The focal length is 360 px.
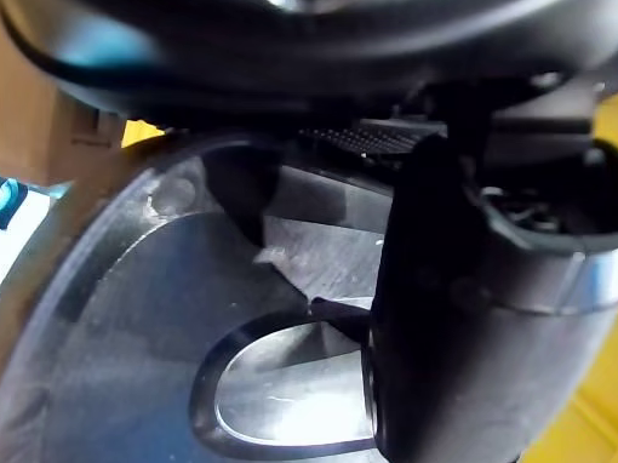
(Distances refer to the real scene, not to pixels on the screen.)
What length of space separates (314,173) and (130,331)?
51mm

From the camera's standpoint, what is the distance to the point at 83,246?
0.201 feet

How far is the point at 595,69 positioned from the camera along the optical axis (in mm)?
48

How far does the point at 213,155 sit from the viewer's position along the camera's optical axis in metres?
0.070

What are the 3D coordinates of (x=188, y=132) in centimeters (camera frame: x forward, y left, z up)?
(6.8, 2.3, 1.8)

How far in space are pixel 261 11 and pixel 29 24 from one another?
0.033 metres

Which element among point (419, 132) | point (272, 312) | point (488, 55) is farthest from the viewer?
point (272, 312)

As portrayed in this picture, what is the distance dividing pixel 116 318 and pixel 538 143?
8.0 centimetres

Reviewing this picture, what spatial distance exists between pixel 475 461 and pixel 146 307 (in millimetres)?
71

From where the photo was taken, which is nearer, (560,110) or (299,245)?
(560,110)

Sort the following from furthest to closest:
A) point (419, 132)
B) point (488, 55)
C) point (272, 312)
point (272, 312) → point (419, 132) → point (488, 55)

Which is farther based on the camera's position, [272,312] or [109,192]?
[272,312]

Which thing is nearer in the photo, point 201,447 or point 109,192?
point 109,192

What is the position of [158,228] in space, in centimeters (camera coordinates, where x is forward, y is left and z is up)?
(7.0, 3.0, 0.1)

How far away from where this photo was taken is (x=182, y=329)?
0.082 meters

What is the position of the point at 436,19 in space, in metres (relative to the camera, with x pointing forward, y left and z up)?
(0.042, -0.014, 0.024)

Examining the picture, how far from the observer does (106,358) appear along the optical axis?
7.4 cm

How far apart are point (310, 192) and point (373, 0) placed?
4.2cm

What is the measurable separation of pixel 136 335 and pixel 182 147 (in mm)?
41

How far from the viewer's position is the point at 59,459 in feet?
0.240

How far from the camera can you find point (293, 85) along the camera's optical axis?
0.167 feet

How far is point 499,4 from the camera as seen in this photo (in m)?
0.040

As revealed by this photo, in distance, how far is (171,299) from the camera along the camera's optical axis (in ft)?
0.256
